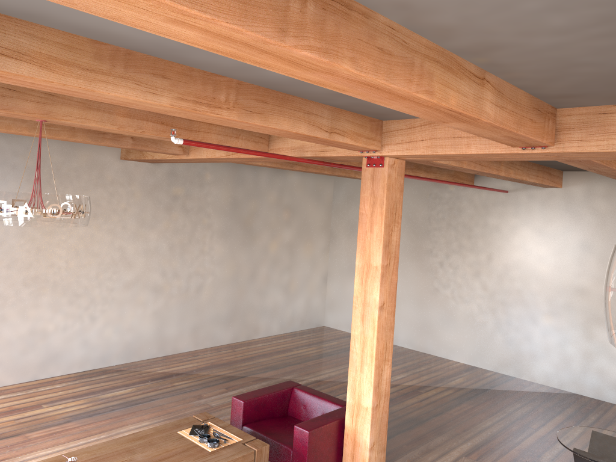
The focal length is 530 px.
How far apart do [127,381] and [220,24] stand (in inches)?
270

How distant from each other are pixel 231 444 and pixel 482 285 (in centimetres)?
600

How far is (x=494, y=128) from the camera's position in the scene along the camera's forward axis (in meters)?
3.14

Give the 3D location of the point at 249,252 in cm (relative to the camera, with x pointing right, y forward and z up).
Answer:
(-108, 986, -86)

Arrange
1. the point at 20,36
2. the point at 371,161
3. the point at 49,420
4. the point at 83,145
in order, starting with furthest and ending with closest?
the point at 83,145
the point at 49,420
the point at 371,161
the point at 20,36

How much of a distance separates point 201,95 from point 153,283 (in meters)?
5.75

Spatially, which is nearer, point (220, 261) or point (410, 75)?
point (410, 75)

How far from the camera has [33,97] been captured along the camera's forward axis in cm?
396

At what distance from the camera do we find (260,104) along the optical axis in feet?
12.0

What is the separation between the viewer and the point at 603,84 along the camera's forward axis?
3.01 metres

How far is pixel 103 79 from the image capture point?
9.28 ft

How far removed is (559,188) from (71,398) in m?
7.61

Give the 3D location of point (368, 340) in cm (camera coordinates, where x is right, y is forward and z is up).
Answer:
(55, 488, -122)

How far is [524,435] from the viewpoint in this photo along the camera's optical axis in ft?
21.0

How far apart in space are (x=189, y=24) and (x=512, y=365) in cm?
868

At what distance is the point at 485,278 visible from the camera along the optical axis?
9154 millimetres

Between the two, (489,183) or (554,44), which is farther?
(489,183)

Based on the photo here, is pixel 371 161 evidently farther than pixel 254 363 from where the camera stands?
No

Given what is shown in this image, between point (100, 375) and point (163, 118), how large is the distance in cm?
452

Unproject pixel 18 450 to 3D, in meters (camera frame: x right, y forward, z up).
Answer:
(-2.85, 5.25, -2.40)

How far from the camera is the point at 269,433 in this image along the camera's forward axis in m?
5.15

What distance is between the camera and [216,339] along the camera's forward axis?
9397 millimetres

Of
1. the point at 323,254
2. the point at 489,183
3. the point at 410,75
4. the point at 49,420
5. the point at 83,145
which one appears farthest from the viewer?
the point at 323,254
